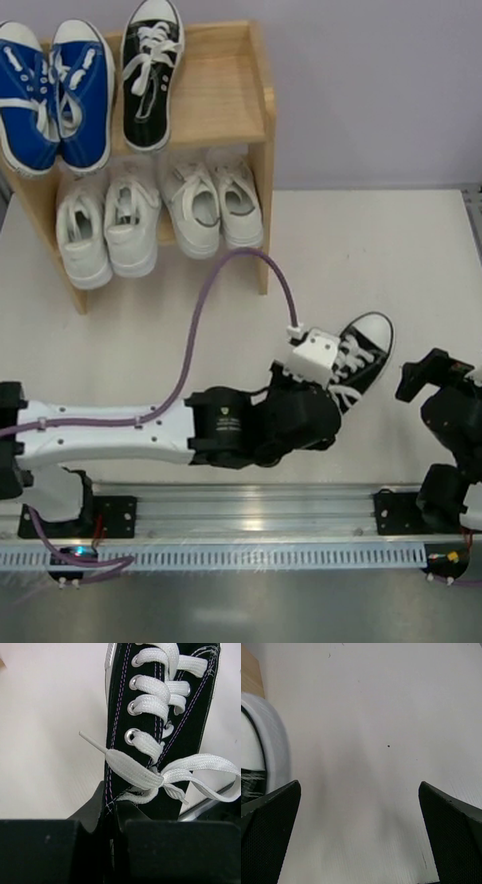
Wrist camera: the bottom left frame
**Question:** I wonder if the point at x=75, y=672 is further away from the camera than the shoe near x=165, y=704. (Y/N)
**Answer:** Y

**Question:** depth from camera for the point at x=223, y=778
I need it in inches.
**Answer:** 14.0

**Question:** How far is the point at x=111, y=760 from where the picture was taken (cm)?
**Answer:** 10.1

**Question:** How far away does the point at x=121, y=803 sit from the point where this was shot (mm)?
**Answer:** 104

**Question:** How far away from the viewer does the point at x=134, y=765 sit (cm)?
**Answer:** 10.3

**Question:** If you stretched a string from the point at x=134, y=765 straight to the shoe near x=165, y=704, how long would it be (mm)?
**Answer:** 43

